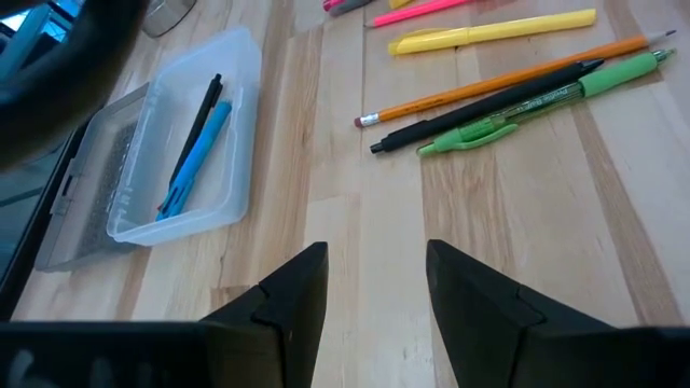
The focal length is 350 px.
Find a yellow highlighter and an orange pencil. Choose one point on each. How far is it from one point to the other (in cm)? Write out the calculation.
Yellow highlighter: at (491, 33), depth: about 24.2 cm
Orange pencil: at (507, 78), depth: about 22.2 cm
Difference across the image: about 3.8 cm
Depth difference = 24.2 - 22.2 = 2.0 cm
Straight-line distance = sqrt(difference across the image^2 + depth difference^2) = sqrt(3.8^2 + 2.0^2) = 4.3 cm
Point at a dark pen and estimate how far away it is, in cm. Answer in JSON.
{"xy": [474, 111], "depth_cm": 22.3}
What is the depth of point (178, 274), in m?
0.297
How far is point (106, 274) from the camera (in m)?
0.347
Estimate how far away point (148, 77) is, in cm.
50.4
